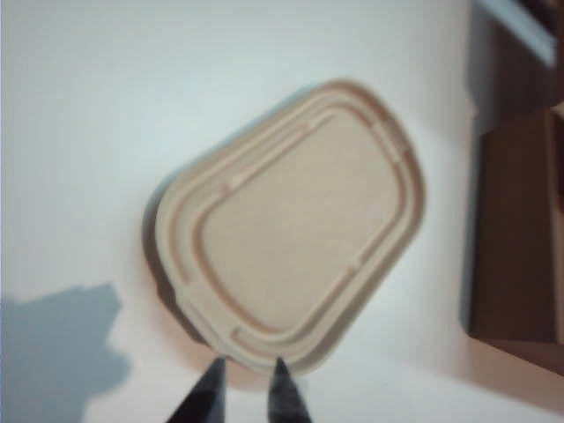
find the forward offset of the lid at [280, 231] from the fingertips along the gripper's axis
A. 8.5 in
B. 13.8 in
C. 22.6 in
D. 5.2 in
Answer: D.
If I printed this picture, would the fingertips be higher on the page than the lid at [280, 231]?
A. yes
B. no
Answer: B.
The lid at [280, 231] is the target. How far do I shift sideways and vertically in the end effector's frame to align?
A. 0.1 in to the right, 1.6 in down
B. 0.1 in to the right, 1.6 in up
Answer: A.
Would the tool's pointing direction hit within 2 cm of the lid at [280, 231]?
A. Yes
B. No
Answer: B.
